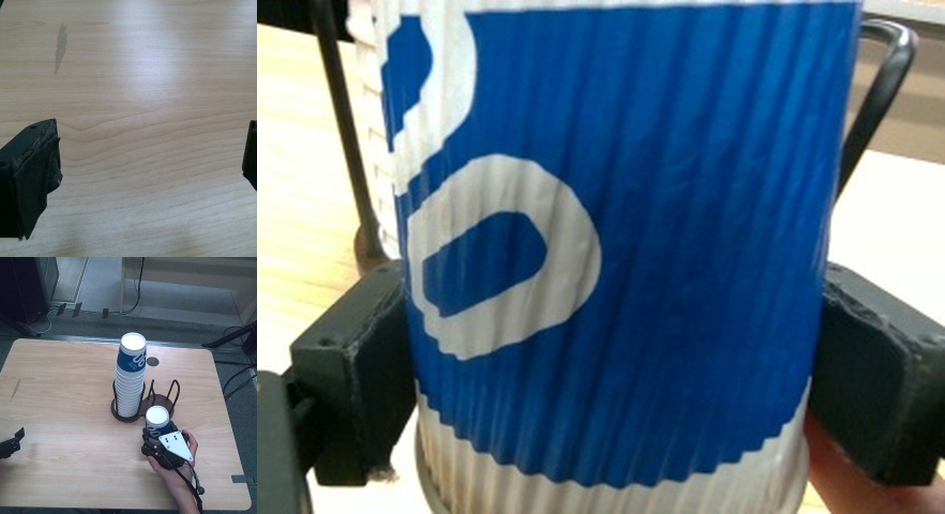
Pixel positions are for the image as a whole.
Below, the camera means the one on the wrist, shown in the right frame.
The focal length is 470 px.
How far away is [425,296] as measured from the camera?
59 millimetres

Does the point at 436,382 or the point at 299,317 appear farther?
the point at 299,317

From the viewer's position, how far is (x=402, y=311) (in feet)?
0.256

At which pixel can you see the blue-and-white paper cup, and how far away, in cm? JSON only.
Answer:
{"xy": [617, 247], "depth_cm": 5.0}

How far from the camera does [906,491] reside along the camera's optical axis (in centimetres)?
7.5

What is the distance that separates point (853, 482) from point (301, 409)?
8.7cm

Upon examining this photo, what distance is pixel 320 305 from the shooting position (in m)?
0.191

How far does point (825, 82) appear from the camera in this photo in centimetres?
5.0

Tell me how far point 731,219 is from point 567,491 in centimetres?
4.1

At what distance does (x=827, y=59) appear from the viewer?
0.049 metres

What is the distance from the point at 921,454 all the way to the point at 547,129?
0.070m

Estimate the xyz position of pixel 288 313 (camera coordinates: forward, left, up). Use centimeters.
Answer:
(18.5, 13.1, -2.4)

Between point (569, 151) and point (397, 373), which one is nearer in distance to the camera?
point (569, 151)

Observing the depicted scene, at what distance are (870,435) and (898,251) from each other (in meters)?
0.278

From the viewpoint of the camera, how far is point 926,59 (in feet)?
4.286

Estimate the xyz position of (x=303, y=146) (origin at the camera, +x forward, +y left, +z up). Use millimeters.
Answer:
(299, 201, 75)

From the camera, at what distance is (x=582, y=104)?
4.5 cm

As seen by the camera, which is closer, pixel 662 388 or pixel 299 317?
pixel 662 388
